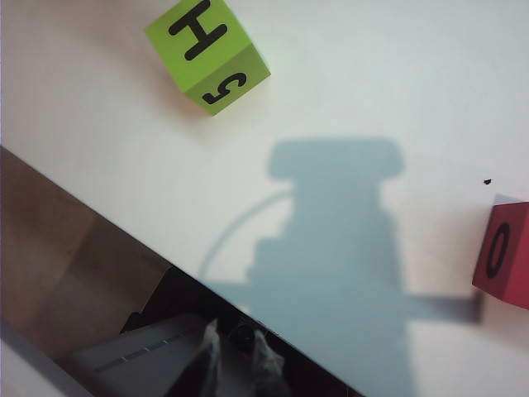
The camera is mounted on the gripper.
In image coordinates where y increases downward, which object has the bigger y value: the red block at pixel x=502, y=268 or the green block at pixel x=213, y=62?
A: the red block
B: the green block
A
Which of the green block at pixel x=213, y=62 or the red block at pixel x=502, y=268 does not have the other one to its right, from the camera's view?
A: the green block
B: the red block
B
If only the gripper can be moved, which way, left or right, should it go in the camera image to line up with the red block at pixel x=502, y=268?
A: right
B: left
A
